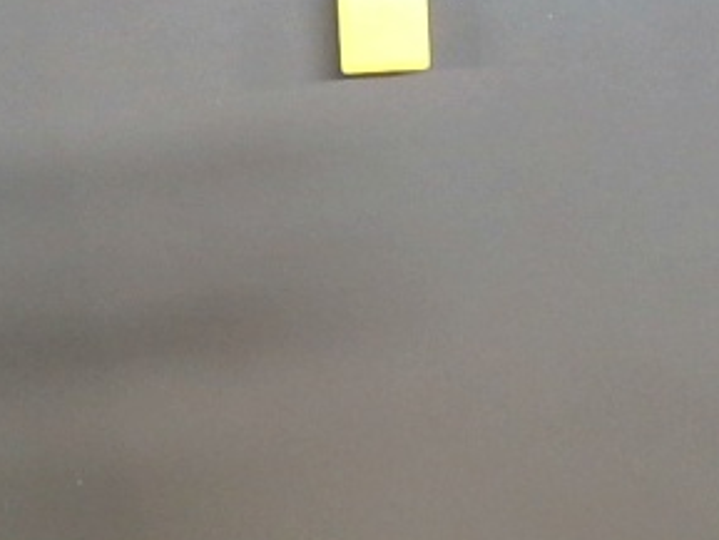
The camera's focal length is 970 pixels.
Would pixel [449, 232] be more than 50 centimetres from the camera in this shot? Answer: yes
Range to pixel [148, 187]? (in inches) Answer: Its depth is about 23.7 inches.
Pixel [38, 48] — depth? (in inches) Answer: The depth is 22.8 inches.
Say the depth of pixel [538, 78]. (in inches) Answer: I'd estimate 23.0 inches.
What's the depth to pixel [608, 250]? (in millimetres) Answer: It's 612 millimetres away.
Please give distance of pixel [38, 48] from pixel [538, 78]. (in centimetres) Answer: approx 30.5 centimetres
